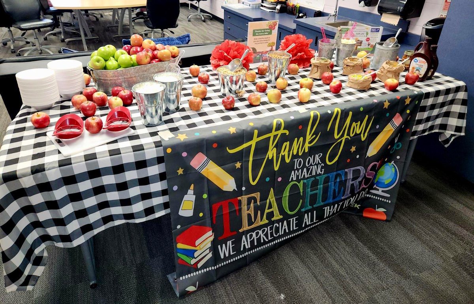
**Between the two, the red tissue paper pom pom at (230, 54) and the pile of apple at (131, 54), which is the larger? Answer in a sentence.**
Of the red tissue paper pom pom at (230, 54) and the pile of apple at (131, 54), the object with the longer maximum extent is the pile of apple.

**The syrup bottle at (422, 59) vs the small metal bucket at (149, 102): which is larger in real life? Answer in a sentence.**
Measured along its longest side, the larger of the small metal bucket at (149, 102) and the syrup bottle at (422, 59) is the syrup bottle.

**Any idea how wide the syrup bottle at (422, 59) is? Answer in a sentence.**
To grasp the syrup bottle at (422, 59), the gripper must open about 0.11 m.

**Measured side to side, is the red apple slicer at (68, 127) larger than 0.039 m?**
Yep

